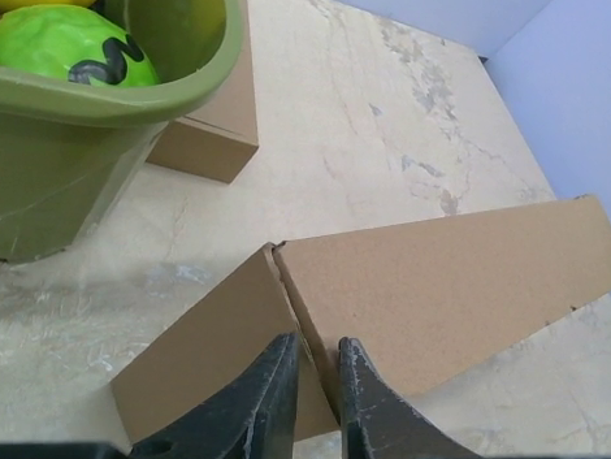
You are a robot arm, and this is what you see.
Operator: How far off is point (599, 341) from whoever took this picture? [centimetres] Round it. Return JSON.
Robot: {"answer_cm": 61}
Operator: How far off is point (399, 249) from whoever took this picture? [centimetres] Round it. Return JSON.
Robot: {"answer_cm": 19}
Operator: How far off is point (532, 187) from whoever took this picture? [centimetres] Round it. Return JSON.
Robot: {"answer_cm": 72}
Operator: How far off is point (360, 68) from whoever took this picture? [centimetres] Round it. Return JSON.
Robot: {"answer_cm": 61}
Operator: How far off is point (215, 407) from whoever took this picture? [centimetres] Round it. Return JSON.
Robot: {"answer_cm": 9}
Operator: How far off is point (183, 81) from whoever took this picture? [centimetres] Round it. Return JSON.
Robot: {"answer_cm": 19}
